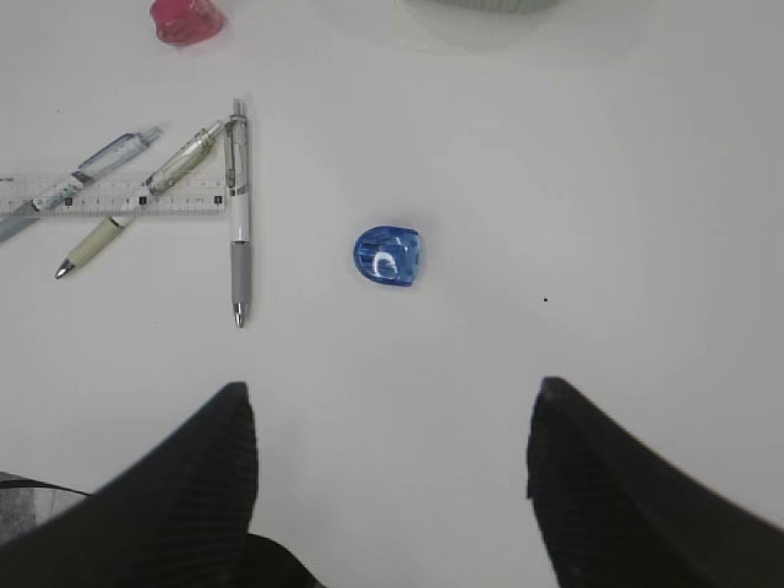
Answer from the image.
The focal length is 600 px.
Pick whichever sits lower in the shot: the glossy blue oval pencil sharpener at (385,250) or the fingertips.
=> the fingertips
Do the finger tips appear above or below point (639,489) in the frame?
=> above
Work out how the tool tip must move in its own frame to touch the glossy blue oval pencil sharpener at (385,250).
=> right by 0.1 inches, then down by 2.7 inches, then forward by 9.6 inches
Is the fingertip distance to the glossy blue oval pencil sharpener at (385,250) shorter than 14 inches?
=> yes
